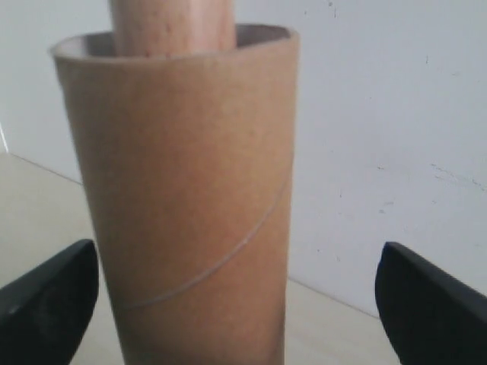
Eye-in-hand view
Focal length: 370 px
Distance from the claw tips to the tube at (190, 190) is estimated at 0.061 m.
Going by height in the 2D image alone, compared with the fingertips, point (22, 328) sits lower.
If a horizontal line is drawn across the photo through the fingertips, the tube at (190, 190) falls above it.
